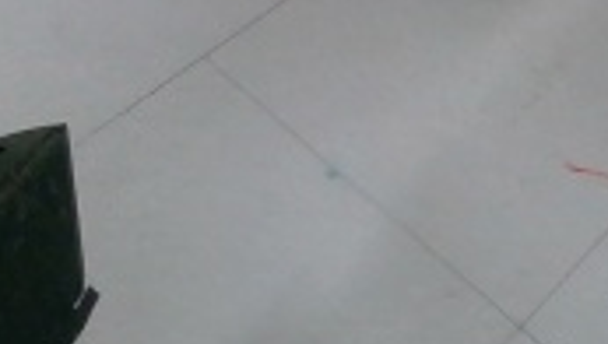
Looking through the camera, the point at (152,107) is about 16.9 centimetres away.
The point at (511,33) sits 18.6 centimetres from the camera.
The depth of the point at (409,229) is 15.5 centimetres.
The point at (152,107) and the point at (416,54) are 6.2 centimetres apart.
